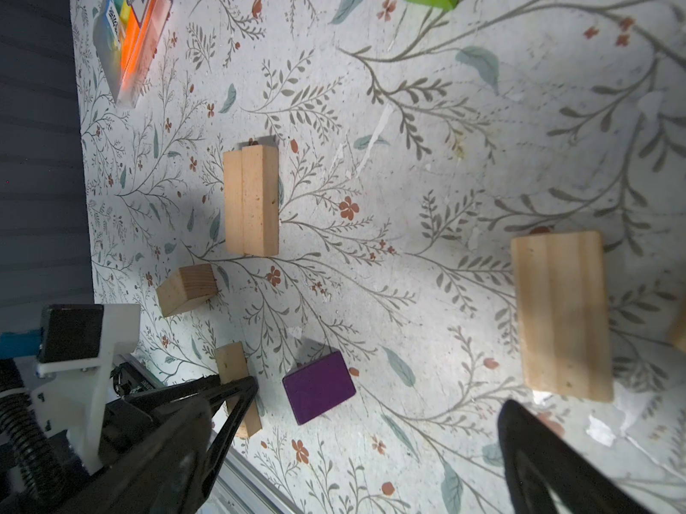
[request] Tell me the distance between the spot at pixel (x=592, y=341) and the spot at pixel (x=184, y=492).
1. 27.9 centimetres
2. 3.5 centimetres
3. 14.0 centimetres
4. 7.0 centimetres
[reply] 3
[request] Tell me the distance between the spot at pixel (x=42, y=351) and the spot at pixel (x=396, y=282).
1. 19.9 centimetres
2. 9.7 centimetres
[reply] 1
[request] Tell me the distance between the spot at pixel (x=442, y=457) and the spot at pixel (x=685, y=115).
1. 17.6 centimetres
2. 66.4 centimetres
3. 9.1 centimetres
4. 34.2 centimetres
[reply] 1
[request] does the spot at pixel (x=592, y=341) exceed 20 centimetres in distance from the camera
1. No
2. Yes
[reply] 1
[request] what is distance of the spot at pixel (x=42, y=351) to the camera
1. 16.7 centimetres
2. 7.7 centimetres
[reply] 1
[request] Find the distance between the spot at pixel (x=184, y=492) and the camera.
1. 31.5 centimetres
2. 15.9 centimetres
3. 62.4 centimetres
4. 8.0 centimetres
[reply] 4
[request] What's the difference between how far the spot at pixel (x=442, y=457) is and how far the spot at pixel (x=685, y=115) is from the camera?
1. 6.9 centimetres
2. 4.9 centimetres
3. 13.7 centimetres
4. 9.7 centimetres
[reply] 1
